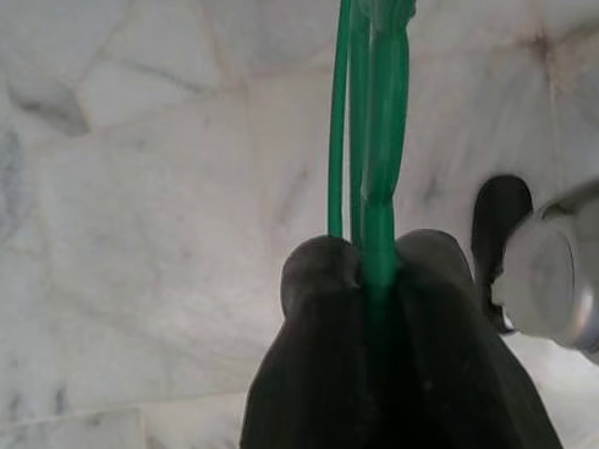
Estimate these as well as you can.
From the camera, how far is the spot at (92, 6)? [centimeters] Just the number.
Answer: 65.1
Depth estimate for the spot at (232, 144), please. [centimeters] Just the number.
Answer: 64.1
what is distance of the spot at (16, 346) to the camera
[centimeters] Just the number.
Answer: 71.6
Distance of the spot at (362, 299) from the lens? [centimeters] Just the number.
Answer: 7.3
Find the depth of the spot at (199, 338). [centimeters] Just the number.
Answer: 67.0
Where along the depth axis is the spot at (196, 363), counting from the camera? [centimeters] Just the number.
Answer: 67.3
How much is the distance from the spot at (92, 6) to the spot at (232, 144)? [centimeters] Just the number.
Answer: 25.3
